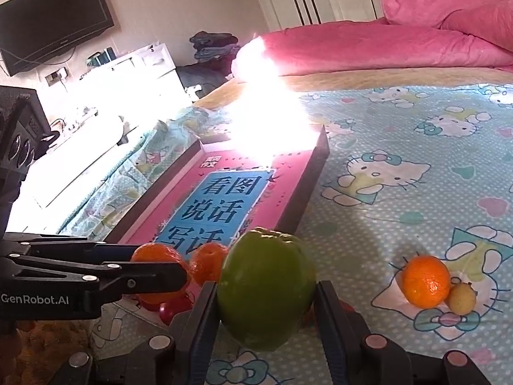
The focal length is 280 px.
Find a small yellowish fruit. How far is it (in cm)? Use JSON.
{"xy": [461, 297], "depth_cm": 15.3}
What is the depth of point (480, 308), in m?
0.151
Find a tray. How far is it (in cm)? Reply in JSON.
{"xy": [312, 175], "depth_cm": 30.8}
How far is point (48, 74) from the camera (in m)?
1.067
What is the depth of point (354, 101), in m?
0.476
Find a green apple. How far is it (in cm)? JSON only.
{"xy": [267, 285], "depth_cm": 9.5}
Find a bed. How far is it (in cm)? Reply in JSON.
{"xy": [477, 180], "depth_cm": 23.7}
